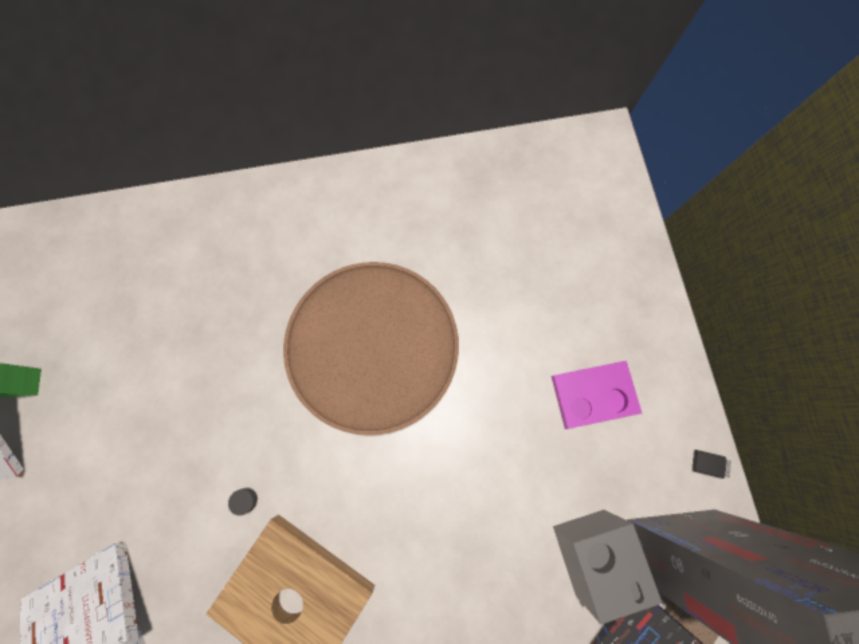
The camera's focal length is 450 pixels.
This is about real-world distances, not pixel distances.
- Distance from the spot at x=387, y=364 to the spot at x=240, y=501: 21 cm
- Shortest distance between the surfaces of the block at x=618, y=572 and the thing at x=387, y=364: 18 cm
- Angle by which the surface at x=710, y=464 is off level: 0 degrees
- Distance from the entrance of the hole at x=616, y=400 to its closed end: 1 cm
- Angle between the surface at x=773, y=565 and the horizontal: 90 degrees
